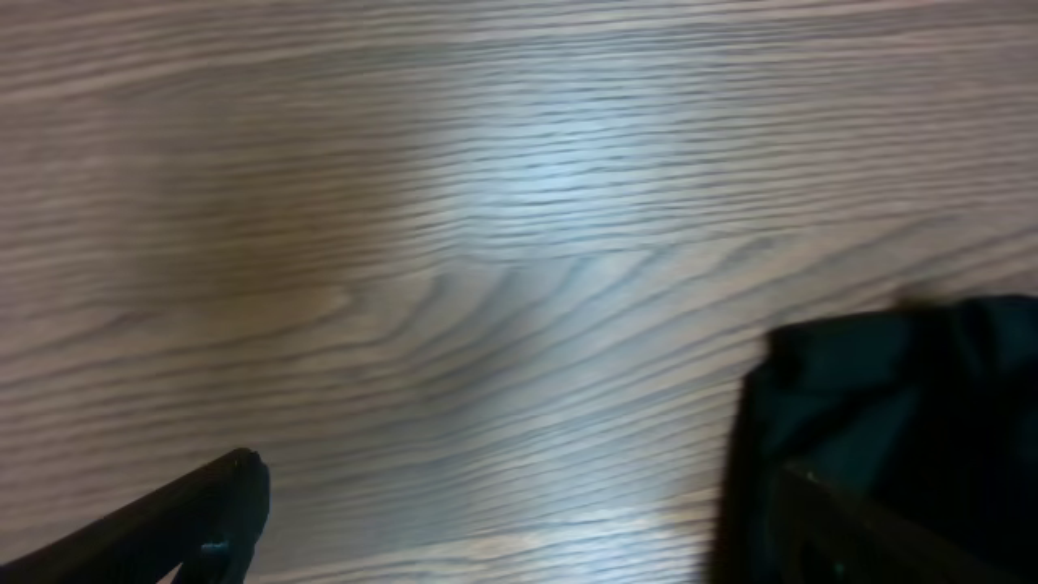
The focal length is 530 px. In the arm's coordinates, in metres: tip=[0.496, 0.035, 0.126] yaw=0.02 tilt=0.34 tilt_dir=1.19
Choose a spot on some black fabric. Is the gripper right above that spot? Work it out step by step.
Black fabric: at (892, 398)
Where the gripper would land: (476, 328)
Error right in the image ≈ 0.193 m
Error up in the image ≈ -0.036 m
Image right, in the arm's axes = (cos(yaw), sin(yaw)) = (cos(0.02), sin(0.02)) = (1.000, 0.020)
Image up, in the arm's axes = (-sin(yaw), cos(yaw)) = (-0.020, 1.000)
Move = error right * image right + error up * image up = 0.193 * (1.000, 0.020) + (-0.036) * (-0.020, 1.000) = (0.194, -0.032) m
Goal = tip + move = (0.496, 0.035) + (0.194, -0.032) = (0.690, 0.003) m
Distance to move = sqrt(0.194^2 + (-0.032)^2) = 0.197 m
Lined up (within 0.02 m)? 0.197 >= 0.02, so no
